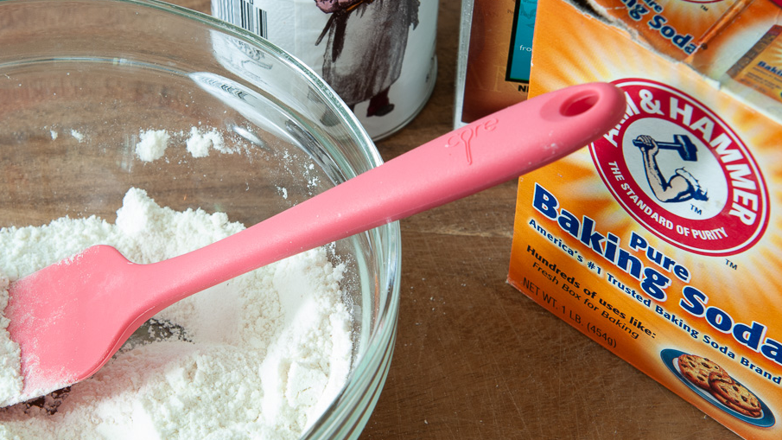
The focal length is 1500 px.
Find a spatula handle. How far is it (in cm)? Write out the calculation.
Pixel: (417, 179)
Edge pixels: (148, 266), (620, 96)
Size in the image = sqrt((620 - 148)^2 + (266 - 96)^2) = 502 px
Actual size ≈ 13.8 cm
Distance from the camera = focal length * actual size / size in the image = 1500 * 13.8 / 502 = 41.2 cm
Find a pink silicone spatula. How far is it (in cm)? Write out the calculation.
Pixel: (387, 193)
Edge pixels: (19, 343), (620, 94)
Size in the image = sqrt((620 - 19)^2 + (343 - 94)^2) = 651 px
Actual size ≈ 19.2 cm
Distance from the camera = focal length * actual size / size in the image = 1500 * 19.2 / 651 = 44.2 cm
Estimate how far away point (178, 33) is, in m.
0.509
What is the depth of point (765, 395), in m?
0.452
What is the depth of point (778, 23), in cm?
41.3
